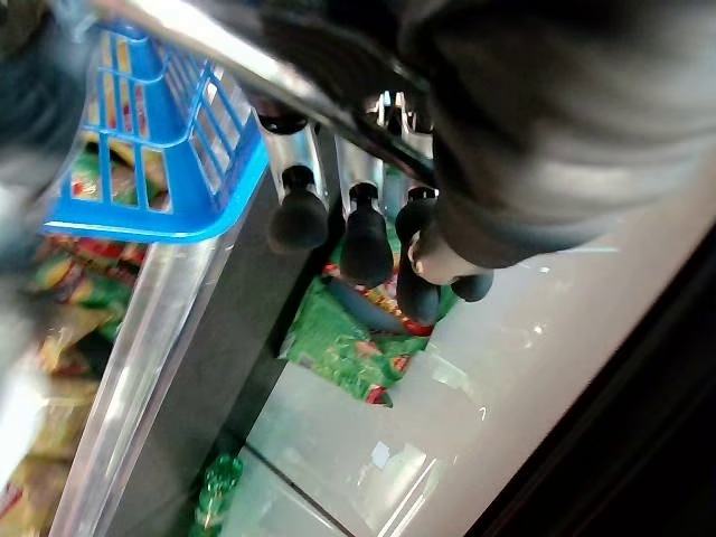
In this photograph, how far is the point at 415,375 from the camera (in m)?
0.54

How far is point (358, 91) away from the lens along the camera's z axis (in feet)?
0.25

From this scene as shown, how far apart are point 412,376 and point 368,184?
44.8 centimetres

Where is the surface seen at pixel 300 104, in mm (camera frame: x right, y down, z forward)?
(-15, -41, 78)

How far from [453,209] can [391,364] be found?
0.47m

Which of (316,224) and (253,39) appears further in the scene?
(316,224)

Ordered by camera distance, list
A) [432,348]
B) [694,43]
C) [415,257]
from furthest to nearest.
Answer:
1. [432,348]
2. [415,257]
3. [694,43]

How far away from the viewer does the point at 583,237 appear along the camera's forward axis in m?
0.07

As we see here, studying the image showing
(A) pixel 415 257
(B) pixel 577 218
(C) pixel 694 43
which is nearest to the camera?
(C) pixel 694 43

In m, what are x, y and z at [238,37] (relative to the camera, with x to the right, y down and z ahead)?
(-0.024, -0.047, 0.066)

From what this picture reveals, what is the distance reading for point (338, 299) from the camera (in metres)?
0.52

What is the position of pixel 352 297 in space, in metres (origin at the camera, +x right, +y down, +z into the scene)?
(-0.019, 0.012, 0.515)

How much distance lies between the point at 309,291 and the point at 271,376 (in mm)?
181

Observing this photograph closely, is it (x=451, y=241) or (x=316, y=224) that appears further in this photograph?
(x=316, y=224)

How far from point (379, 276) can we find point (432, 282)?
19mm

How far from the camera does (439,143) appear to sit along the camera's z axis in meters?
0.07

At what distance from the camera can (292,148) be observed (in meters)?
0.12

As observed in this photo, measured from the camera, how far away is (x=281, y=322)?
53.2cm

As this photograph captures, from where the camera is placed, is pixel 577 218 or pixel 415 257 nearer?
pixel 577 218

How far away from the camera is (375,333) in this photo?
1.685 ft

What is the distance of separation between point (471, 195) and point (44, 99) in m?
0.12

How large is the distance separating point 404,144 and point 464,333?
17.82 inches

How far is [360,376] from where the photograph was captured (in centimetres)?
53.5
